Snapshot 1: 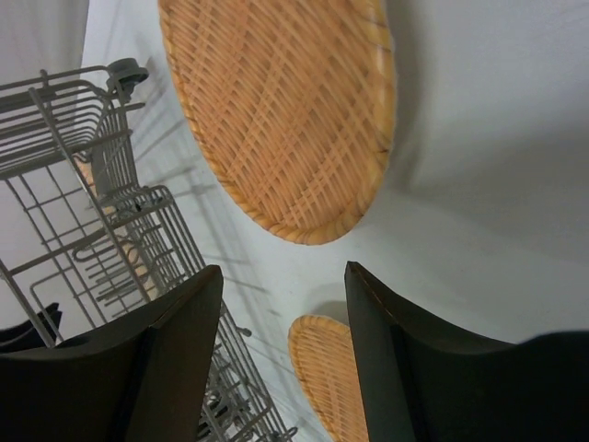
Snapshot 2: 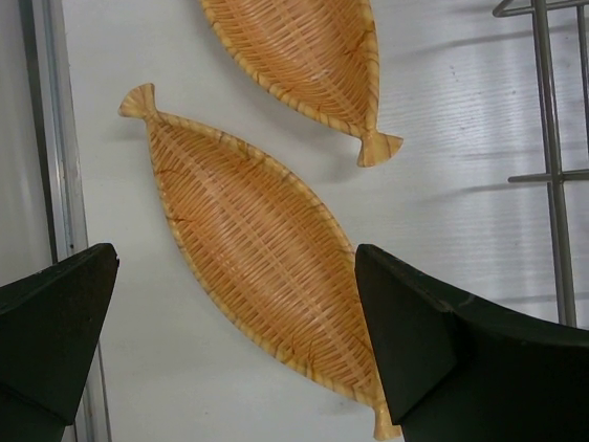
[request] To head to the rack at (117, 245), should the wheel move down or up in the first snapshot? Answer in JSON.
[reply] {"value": "down"}
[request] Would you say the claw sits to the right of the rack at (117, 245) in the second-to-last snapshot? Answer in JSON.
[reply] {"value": true}
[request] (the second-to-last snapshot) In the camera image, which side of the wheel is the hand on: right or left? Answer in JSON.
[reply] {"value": "right"}
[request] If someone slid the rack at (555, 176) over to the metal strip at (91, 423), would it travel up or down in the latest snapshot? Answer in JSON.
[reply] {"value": "down"}
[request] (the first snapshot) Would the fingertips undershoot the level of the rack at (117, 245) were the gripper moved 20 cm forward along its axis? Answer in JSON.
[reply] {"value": false}
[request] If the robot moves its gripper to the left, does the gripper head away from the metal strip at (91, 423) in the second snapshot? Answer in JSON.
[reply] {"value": false}
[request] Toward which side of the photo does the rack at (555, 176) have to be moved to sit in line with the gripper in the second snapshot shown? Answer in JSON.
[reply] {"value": "left"}
